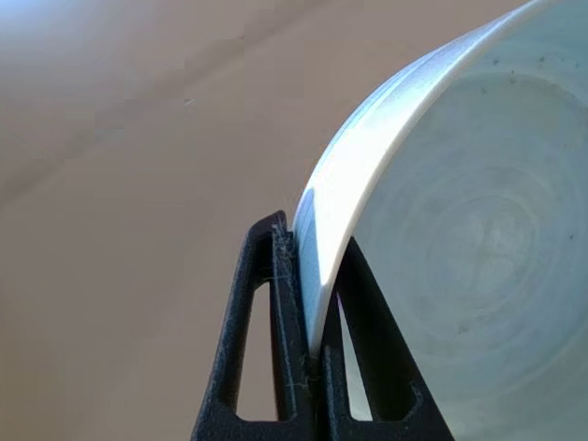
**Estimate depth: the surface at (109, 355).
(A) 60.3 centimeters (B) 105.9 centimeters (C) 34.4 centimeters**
C

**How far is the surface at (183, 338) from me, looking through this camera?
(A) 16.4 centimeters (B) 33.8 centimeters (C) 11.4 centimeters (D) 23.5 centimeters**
B

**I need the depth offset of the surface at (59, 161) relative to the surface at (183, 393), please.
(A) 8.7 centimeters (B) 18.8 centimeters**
A

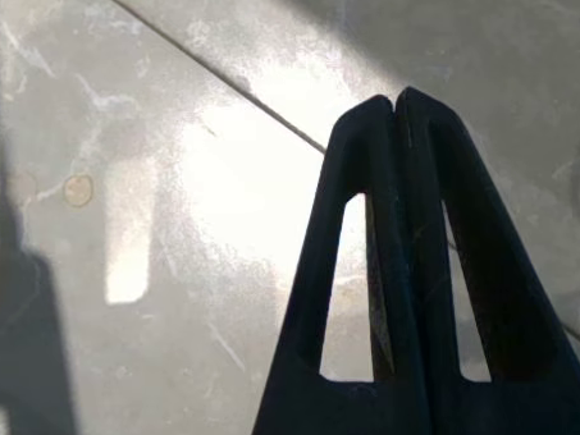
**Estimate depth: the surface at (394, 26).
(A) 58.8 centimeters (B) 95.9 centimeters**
A

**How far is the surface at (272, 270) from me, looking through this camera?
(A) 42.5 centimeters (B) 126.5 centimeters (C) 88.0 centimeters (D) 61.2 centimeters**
D

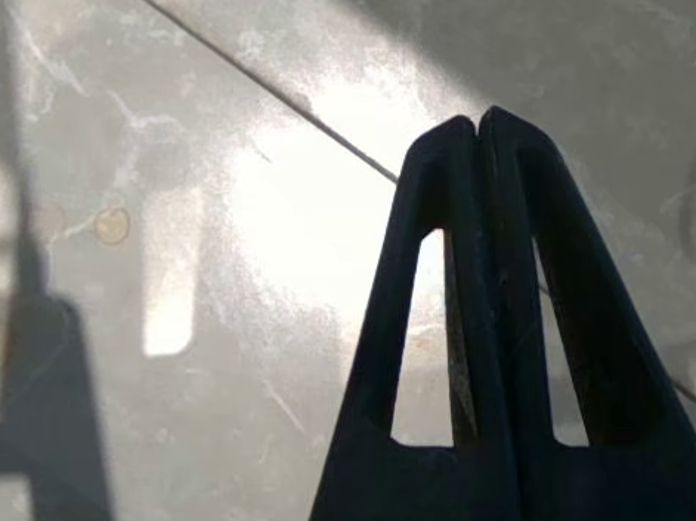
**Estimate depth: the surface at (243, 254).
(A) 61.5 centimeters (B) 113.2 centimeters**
A

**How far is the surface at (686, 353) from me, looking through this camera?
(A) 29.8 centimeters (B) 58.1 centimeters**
B

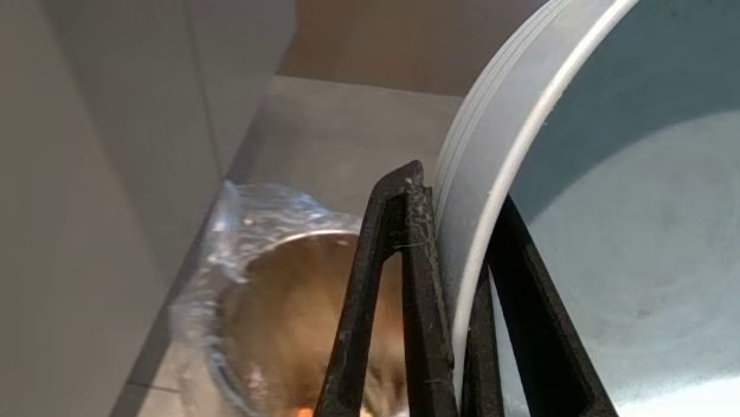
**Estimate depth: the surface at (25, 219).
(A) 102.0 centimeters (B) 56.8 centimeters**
B

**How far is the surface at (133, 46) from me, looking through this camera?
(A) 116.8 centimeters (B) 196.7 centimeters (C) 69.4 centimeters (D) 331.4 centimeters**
C

